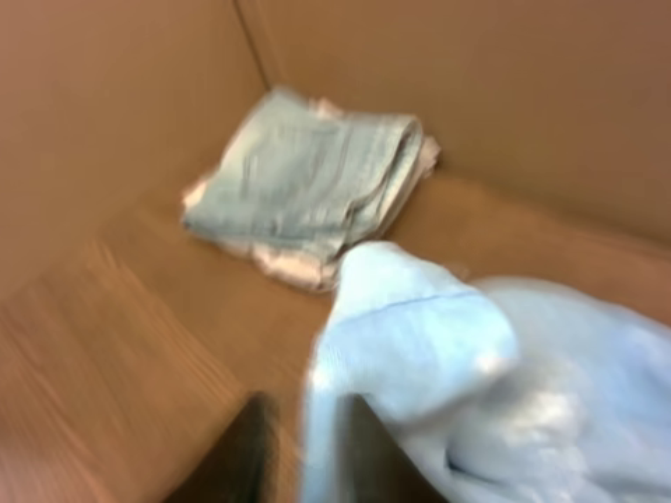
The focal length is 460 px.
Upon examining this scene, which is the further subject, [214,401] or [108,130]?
[108,130]

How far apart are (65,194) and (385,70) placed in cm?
52.4

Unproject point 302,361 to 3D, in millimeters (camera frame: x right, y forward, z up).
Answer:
(-36, 485, -117)

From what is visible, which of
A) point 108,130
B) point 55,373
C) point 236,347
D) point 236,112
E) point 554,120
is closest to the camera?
point 554,120

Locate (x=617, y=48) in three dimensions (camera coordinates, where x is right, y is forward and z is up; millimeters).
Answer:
(232, 387, 168)

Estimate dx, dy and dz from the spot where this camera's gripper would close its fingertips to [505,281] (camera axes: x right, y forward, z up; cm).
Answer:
(18.4, 39.5, 0.3)

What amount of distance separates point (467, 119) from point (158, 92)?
0.50 metres

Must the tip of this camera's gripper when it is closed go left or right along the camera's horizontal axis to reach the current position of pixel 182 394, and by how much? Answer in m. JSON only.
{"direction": "left", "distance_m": 0.164}

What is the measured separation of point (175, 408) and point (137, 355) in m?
0.10

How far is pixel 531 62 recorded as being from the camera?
1.465 feet

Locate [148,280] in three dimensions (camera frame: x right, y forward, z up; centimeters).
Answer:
(-26.7, 63.2, -4.1)

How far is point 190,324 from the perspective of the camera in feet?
1.82

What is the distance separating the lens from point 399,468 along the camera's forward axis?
0.07 m

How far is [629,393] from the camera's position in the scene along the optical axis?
34.6cm

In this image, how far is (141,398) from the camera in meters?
0.50

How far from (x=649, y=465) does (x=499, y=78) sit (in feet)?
1.20

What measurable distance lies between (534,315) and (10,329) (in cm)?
69.8

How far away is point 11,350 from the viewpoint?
1.995 ft

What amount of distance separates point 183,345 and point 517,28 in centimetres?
49.0

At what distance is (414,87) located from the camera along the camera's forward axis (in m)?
0.58

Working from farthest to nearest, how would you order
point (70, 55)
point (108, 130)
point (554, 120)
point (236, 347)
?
point (108, 130)
point (70, 55)
point (236, 347)
point (554, 120)

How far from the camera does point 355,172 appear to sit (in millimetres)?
551

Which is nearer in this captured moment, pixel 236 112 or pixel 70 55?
pixel 70 55

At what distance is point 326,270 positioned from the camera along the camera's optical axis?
521mm

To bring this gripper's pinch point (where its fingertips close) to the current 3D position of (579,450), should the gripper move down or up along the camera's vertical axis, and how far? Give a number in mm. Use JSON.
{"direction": "down", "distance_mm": 106}

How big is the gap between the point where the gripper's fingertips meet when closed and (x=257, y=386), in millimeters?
405

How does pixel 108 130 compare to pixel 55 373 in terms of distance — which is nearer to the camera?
pixel 55 373
